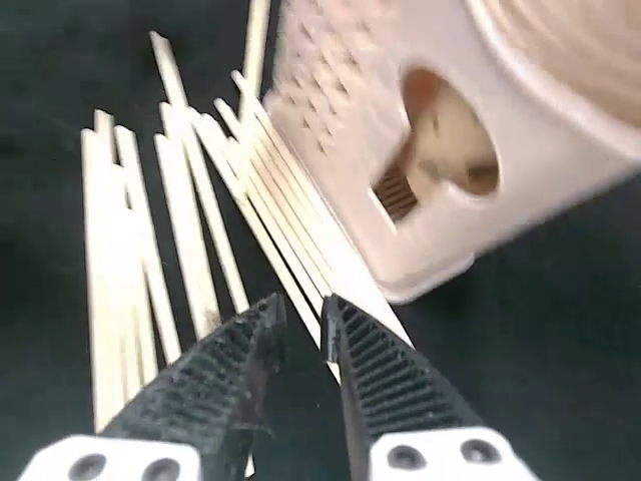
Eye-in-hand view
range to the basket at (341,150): 206 mm
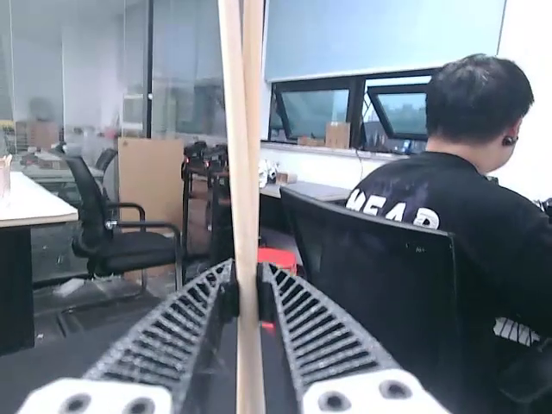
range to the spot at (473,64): 722 mm
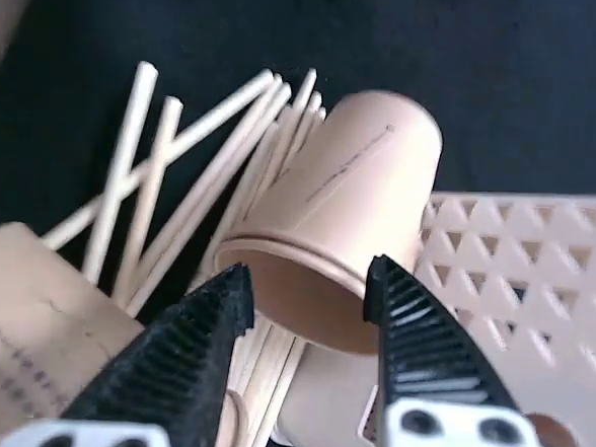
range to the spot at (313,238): 151 mm
